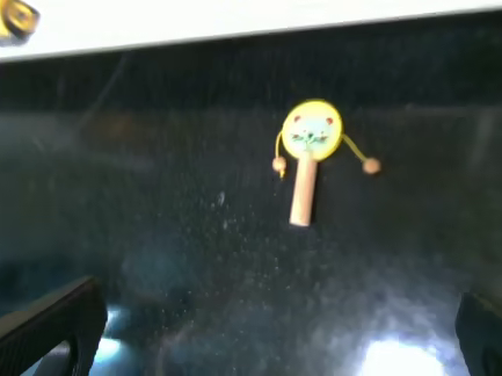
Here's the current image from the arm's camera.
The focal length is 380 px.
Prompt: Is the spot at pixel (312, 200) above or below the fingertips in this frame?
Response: In the frame, the spot at pixel (312, 200) is above the fingertips.

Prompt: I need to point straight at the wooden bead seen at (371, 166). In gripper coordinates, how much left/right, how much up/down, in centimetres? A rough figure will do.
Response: To line the gripper up with the wooden bead seen at (371, 166) in its own frame, it should move 6 cm right and 5 cm down.

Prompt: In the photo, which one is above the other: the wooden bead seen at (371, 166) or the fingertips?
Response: In the photo, the wooden bead seen at (371, 166) is above the fingertips.

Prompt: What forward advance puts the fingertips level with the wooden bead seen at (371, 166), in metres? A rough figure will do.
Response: Along where the gripper points, the separation between its tips and the wooden bead seen at (371, 166) is 0.17 m.

